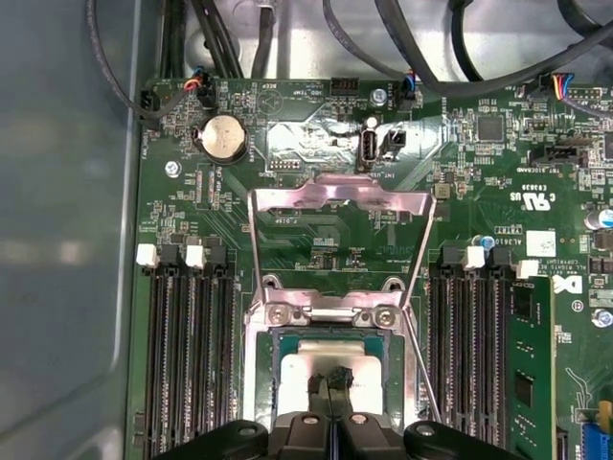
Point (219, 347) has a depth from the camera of 168 mm.
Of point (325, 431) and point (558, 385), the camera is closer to point (325, 431).
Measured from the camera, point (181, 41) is 198 mm away.
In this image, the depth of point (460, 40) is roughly 183 mm.
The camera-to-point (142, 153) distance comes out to 178 mm.
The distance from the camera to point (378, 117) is 177 mm.
